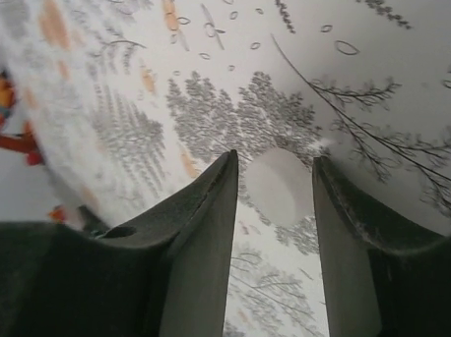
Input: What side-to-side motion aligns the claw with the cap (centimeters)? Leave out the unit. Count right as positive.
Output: +0.1
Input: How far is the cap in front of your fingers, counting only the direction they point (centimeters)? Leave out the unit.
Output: 0.6
